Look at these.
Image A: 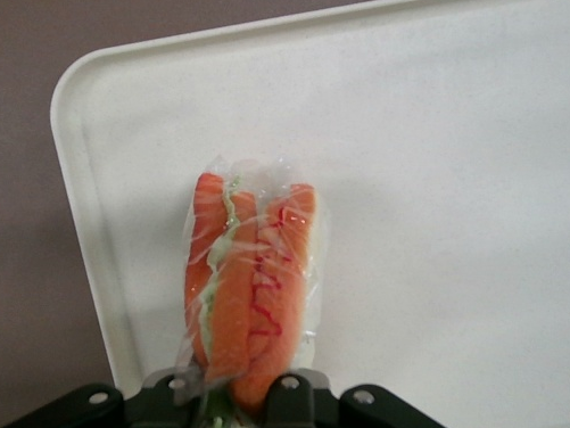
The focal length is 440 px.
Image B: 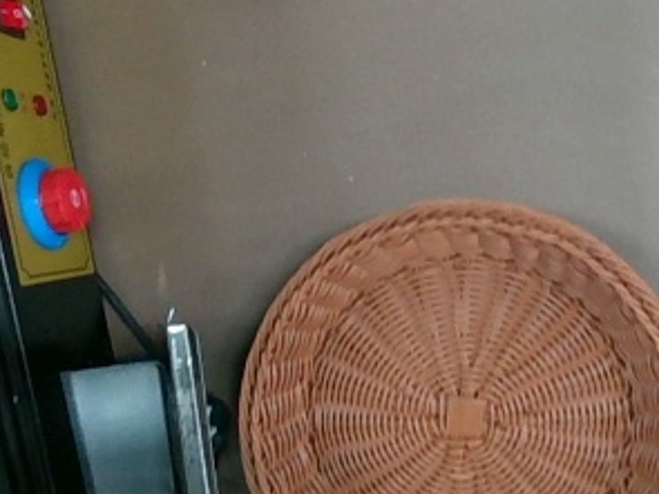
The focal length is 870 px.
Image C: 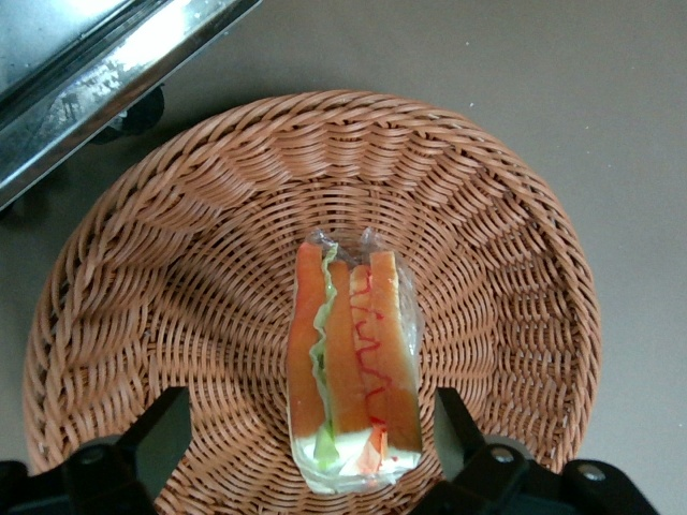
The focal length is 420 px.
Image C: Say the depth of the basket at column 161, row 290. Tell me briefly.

About 222 mm.

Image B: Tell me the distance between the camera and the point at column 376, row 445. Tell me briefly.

I'd say 589 mm.

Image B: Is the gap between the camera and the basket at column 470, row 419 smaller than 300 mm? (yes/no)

no

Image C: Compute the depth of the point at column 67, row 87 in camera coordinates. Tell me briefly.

Looks like 142 mm.

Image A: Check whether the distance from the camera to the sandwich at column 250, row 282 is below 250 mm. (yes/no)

yes

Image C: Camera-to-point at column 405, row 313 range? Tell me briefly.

Depth: 185 mm.

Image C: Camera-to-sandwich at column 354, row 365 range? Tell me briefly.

Estimated at 154 mm.

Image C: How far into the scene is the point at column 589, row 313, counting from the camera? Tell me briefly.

Around 235 mm.

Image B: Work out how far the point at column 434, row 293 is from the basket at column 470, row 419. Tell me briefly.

approx 88 mm

